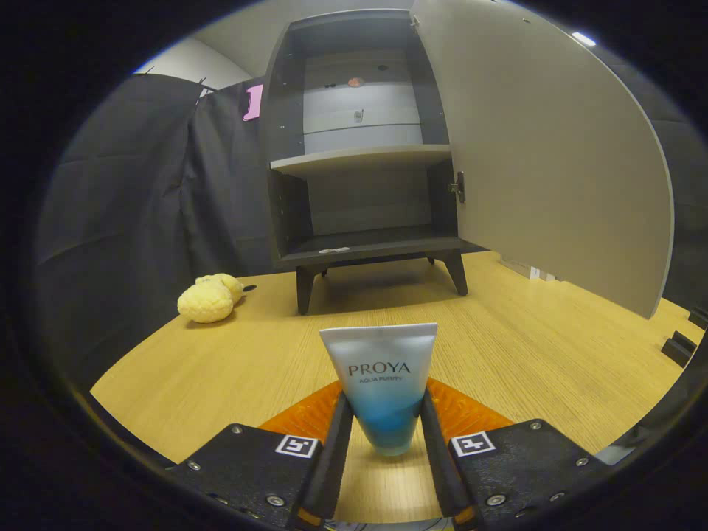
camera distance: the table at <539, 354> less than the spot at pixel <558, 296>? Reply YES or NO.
YES
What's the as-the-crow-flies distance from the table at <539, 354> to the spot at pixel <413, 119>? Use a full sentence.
From the table at <539, 354> to the spot at pixel <413, 119> it is 72.6 cm.
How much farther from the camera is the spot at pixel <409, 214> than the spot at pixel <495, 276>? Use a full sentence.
The depth offset of the spot at pixel <409, 214> relative to the spot at pixel <495, 276> is 9.7 cm.
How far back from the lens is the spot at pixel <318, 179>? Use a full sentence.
As far as I can tell, the spot at pixel <318, 179> is 60.5 cm from the camera.
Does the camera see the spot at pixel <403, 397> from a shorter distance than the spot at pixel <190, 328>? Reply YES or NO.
YES
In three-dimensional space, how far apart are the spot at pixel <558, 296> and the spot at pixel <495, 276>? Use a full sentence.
A straight line from the spot at pixel <558, 296> to the spot at pixel <495, 276> would be 19.0 cm long.
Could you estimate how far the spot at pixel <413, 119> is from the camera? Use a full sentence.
The range from the camera to the spot at pixel <413, 119> is 57.5 cm.
